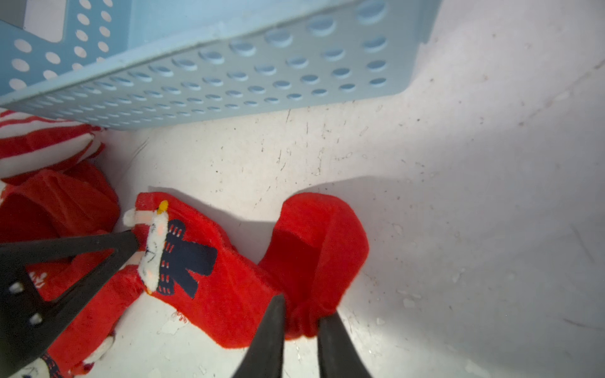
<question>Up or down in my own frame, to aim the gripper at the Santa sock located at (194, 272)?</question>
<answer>Down.</answer>
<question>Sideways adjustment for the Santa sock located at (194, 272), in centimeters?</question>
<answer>7.9 centimeters to the left.</answer>
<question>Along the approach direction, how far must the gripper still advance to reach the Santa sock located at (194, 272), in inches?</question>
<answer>Approx. 2.0 inches.</answer>
